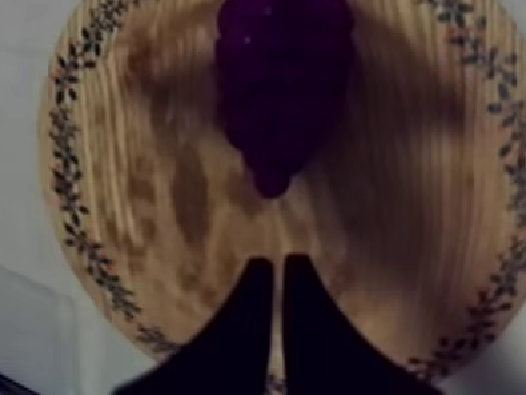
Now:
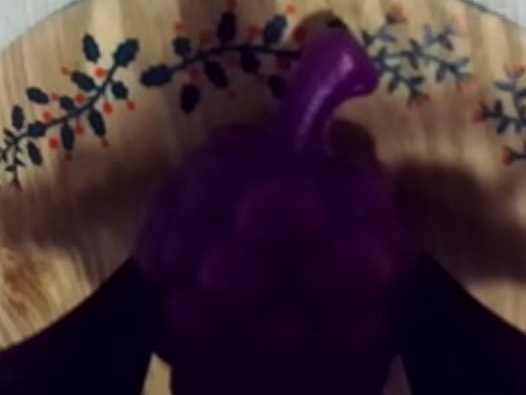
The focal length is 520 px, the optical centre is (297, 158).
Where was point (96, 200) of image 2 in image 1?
[203, 8]
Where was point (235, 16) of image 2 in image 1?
out of view
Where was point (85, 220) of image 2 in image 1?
[193, 20]
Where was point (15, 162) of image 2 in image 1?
out of view
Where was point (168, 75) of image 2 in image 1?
out of view
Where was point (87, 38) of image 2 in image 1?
out of view
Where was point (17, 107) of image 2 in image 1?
out of view
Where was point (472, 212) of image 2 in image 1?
[400, 29]
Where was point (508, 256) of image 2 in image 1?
[420, 59]
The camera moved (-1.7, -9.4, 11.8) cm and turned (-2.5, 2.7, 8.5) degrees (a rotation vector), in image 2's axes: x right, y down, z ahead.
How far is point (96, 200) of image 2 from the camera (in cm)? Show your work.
In image 1: (203, 8)
Lens distortion: too large to triangulate
Depth by eye ~ 14.1 cm
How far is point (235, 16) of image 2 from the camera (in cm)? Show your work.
In image 1: out of view, so can't triangulate
Depth by eye ~ 11.6 cm
